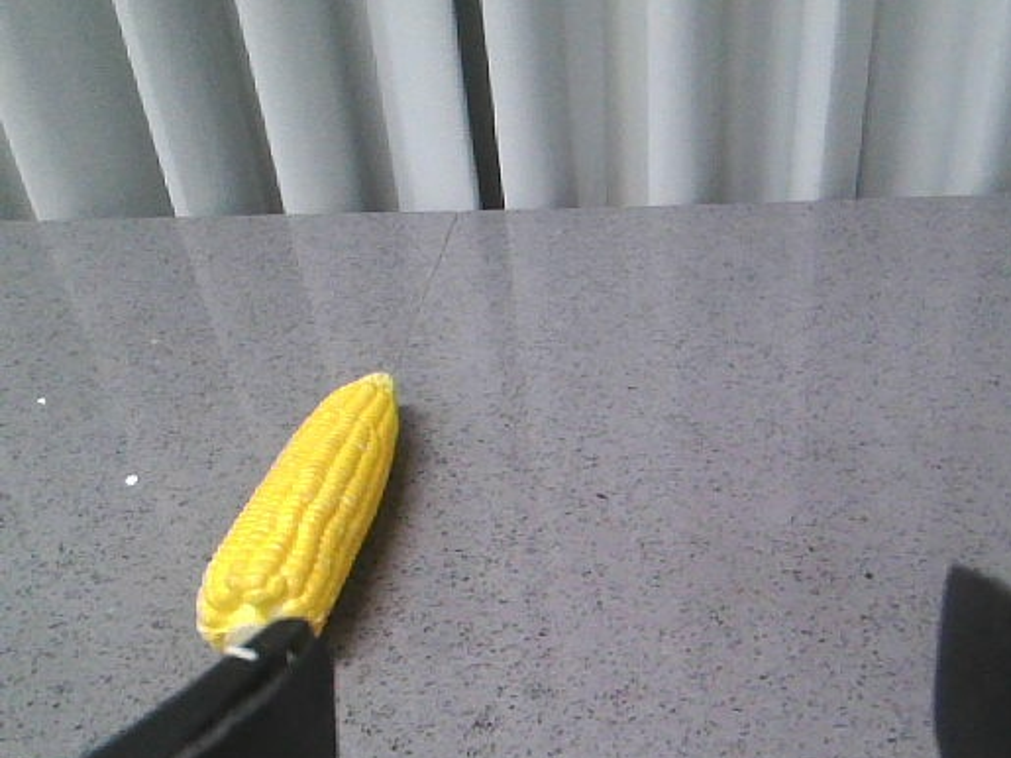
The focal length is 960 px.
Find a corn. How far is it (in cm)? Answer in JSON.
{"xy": [281, 564], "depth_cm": 35.3}
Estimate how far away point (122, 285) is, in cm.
65.8
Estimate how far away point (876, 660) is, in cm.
36.7
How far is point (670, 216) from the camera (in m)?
0.730
